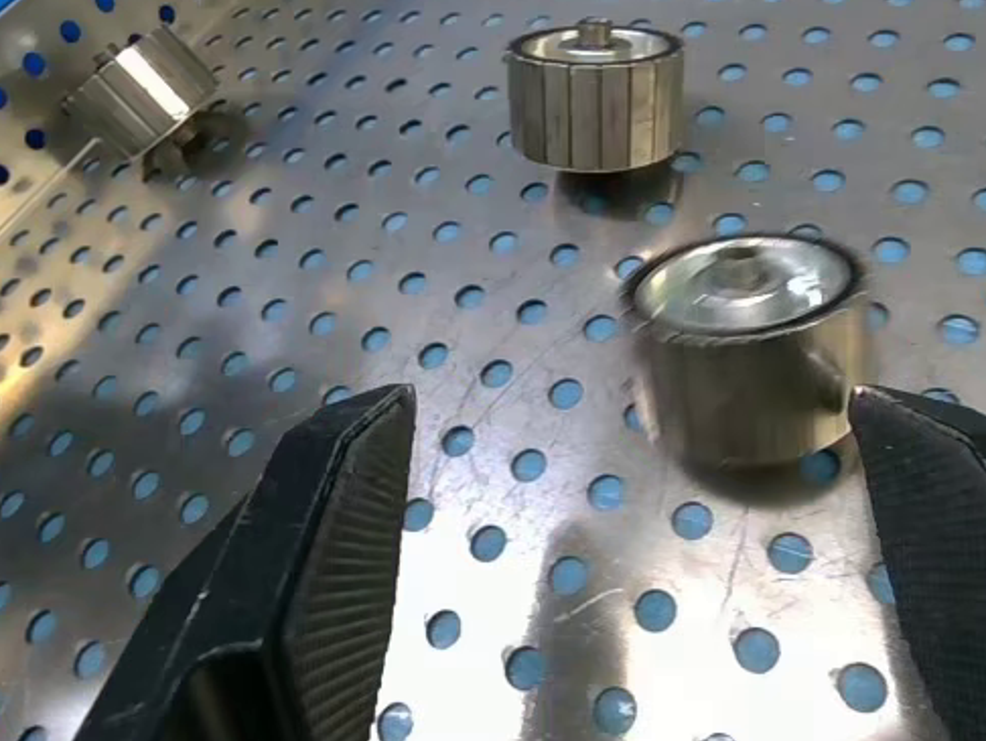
depth of the metal roller = 11.5 cm
width of the metal roller in scene = 3.5 cm
